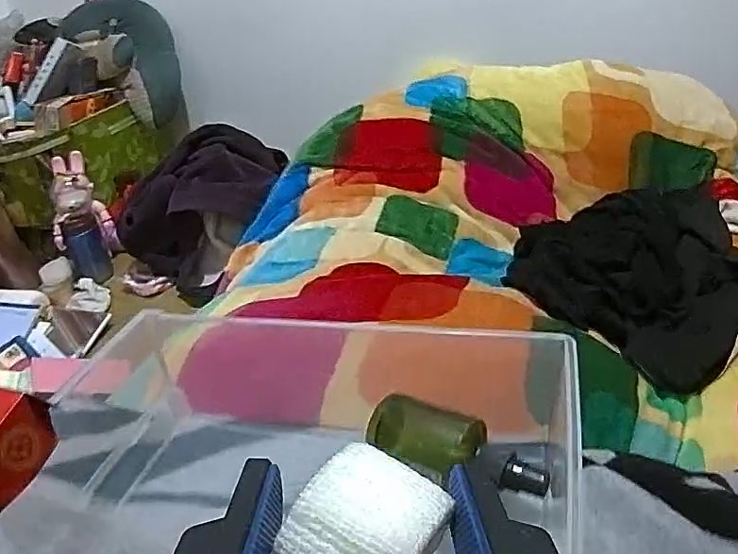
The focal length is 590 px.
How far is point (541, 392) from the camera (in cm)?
29.8
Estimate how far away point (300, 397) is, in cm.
34.2
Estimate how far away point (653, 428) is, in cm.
48.6
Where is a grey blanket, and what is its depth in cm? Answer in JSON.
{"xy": [674, 541], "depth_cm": 23.9}
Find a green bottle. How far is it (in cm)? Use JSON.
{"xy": [421, 431], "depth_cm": 28.7}
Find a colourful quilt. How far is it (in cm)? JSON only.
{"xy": [561, 200], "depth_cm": 79.1}
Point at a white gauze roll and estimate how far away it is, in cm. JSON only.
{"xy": [361, 541], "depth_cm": 10.2}
